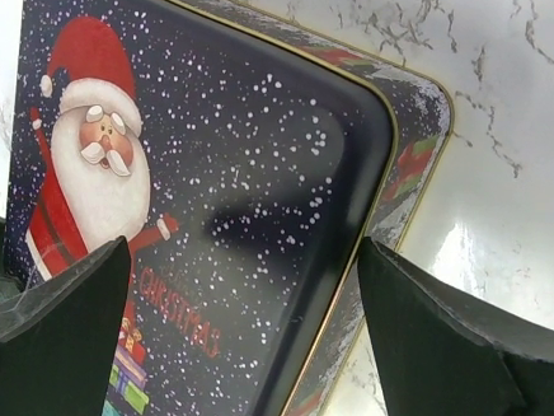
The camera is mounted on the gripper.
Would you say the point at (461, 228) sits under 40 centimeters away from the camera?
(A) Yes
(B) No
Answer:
(A) Yes
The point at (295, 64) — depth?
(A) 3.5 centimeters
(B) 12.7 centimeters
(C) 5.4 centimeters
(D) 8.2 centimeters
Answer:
(B) 12.7 centimeters
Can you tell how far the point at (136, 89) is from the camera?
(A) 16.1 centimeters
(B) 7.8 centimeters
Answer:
(A) 16.1 centimeters
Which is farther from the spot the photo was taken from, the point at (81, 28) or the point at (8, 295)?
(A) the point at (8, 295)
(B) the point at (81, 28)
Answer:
(A) the point at (8, 295)
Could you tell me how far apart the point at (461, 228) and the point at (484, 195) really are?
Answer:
1.4 centimeters
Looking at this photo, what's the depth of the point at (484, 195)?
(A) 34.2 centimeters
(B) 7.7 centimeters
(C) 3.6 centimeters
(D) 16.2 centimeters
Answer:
(D) 16.2 centimeters
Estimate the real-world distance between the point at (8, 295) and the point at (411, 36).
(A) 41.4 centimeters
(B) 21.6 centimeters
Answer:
(B) 21.6 centimeters
